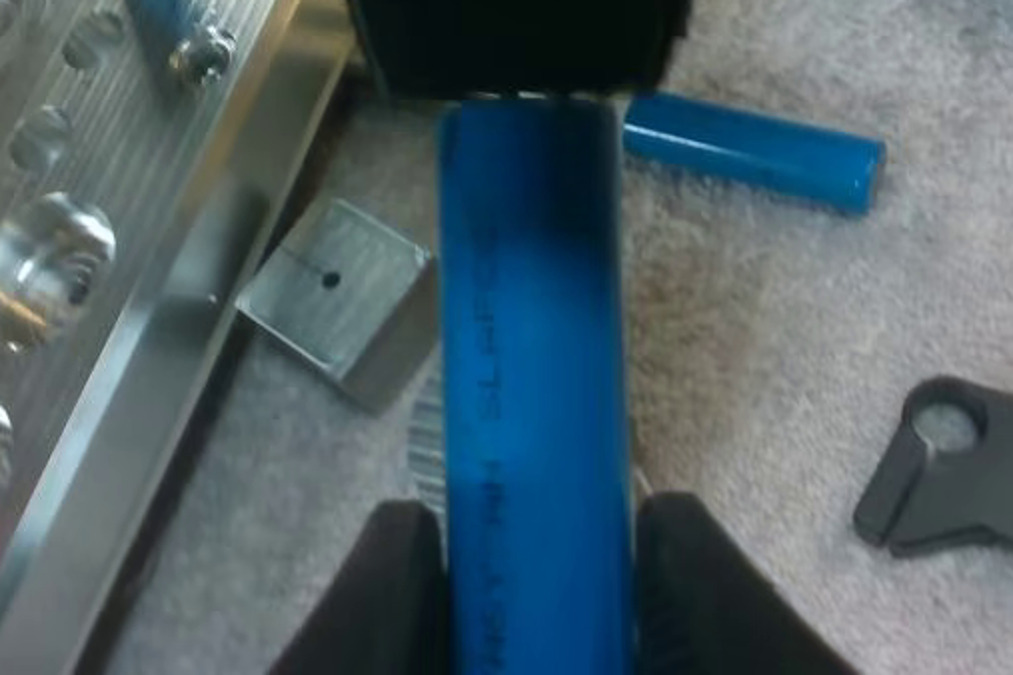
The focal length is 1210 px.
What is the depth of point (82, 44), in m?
0.33
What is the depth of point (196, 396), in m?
0.31
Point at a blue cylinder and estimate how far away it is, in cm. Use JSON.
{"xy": [530, 166], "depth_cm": 9.7}
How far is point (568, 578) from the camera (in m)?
0.09
